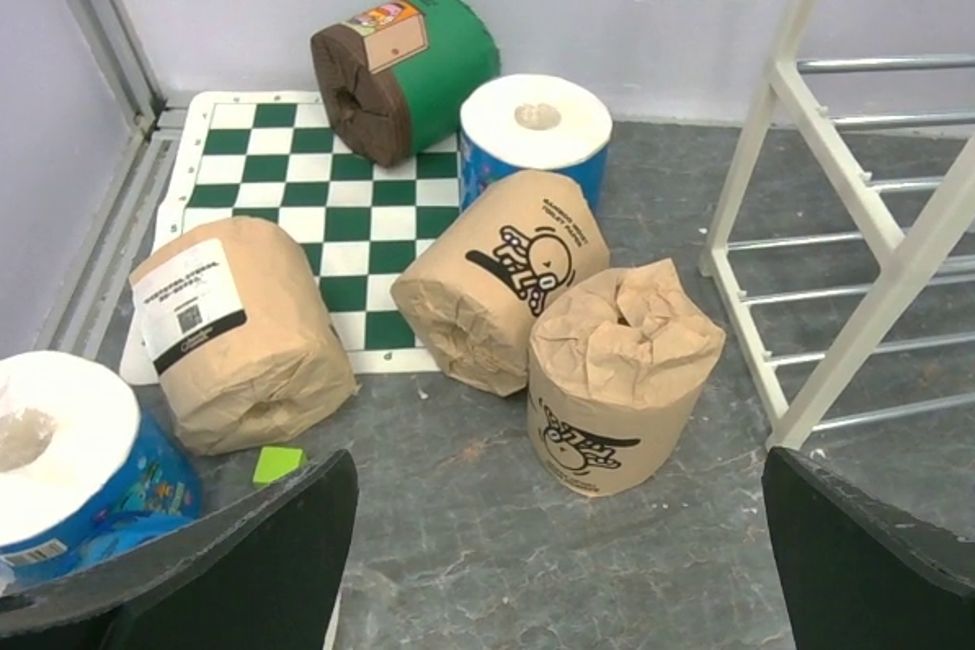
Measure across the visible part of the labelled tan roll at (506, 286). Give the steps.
True size ~ 14.6 cm
Edge pixels: (435, 358), (587, 206)
Apparent size = sqrt((587 - 435)**2 + (358 - 206)**2) = 215 px
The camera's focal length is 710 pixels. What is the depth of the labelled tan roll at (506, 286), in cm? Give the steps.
Distance from the camera = focal length * true size / apparent size = 710 * 14.6 / 215 = 48.2 cm
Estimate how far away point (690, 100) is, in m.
0.707
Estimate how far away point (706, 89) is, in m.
0.703
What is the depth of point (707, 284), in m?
0.586
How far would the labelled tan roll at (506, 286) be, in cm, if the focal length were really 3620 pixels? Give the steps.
Distance from the camera = focal length * true size / apparent size = 3620 * 14.6 / 215 = 245.8 cm
